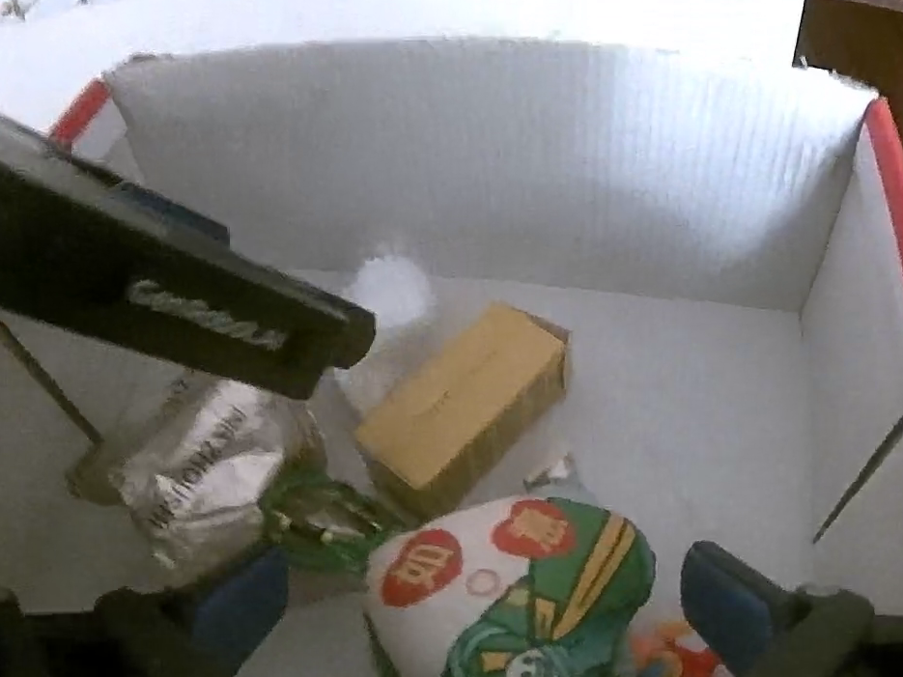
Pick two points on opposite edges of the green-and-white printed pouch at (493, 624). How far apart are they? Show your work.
Physical size ≈ 6.2 cm
Opposite edges: (365, 624), (632, 624)
Size in the image = 632 − 365 = 267 px
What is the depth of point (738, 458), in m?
0.241
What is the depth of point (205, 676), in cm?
6.9
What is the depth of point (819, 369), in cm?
23.8
